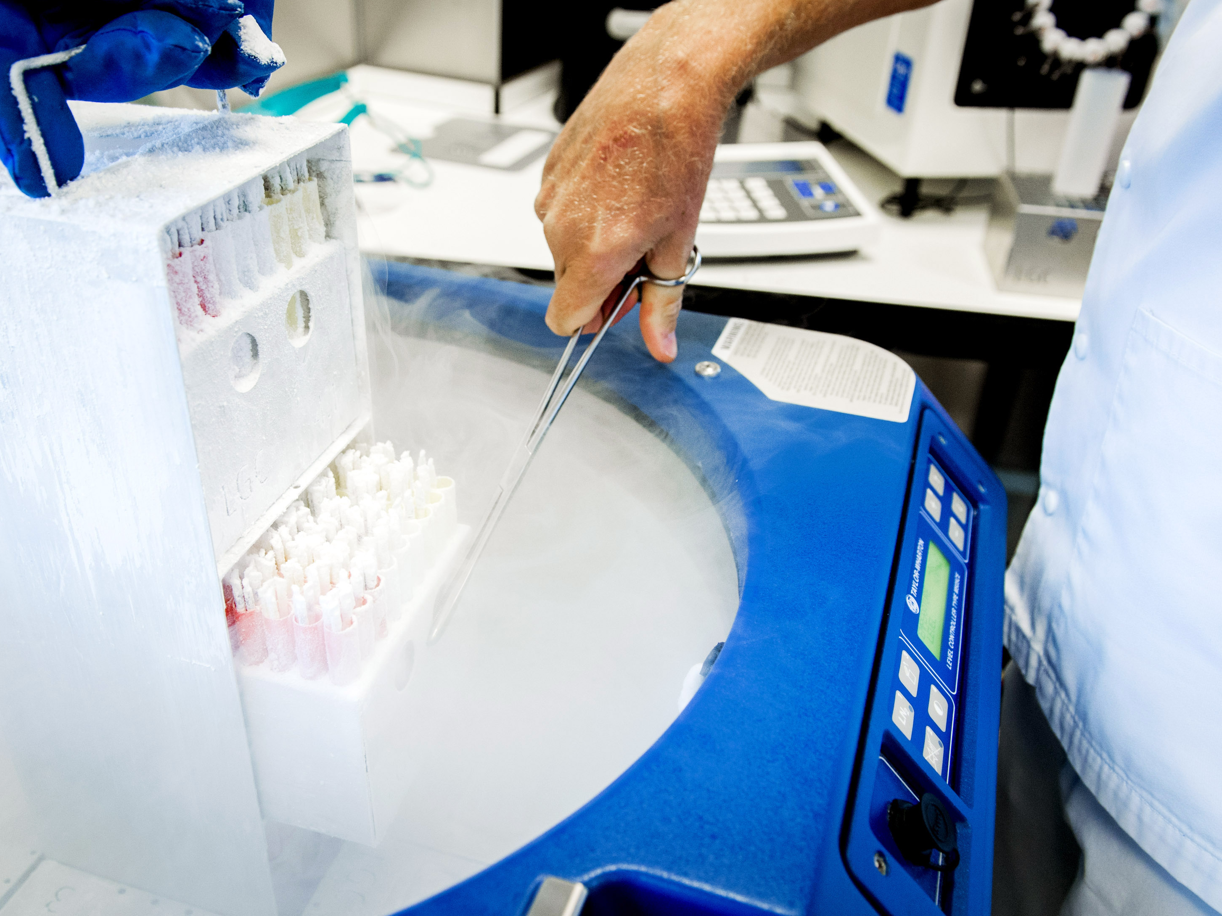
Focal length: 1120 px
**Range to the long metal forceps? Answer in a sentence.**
The camera is separated from the long metal forceps by 49.3 centimeters.

